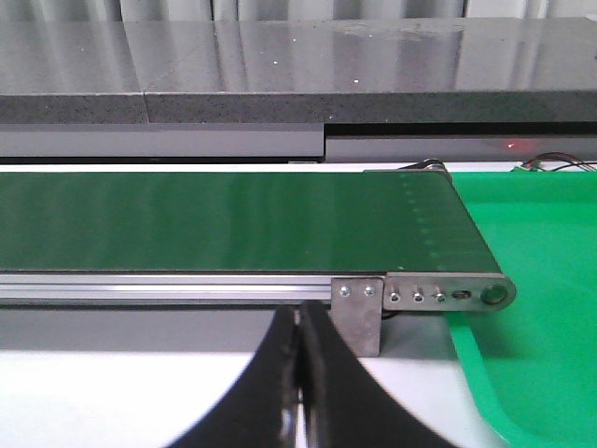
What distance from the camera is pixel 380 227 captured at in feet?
1.105

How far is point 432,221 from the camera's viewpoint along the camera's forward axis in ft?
1.128

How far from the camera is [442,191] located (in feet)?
1.264

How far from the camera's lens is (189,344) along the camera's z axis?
0.336 metres

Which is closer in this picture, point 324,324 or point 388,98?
point 324,324

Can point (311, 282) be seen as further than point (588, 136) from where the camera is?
No

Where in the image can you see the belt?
[225, 218]

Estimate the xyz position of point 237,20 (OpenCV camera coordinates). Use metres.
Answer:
(-0.143, -0.475, 1.137)

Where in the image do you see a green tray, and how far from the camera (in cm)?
(532, 279), 38.8 cm

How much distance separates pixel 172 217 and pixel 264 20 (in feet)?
3.003

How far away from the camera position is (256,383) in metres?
0.078

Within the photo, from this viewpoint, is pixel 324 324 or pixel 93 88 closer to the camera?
pixel 324 324

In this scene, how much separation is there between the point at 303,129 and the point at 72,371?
1.259 ft

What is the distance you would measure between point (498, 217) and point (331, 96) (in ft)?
0.767

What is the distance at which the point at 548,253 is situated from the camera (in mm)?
419

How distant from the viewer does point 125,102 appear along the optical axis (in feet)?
1.854

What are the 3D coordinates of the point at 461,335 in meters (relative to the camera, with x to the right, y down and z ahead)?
(0.106, 0.079, 0.297)

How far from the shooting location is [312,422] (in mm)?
78

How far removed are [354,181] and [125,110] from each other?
327mm

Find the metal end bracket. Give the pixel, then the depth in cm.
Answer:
(421, 296), 28.9 cm
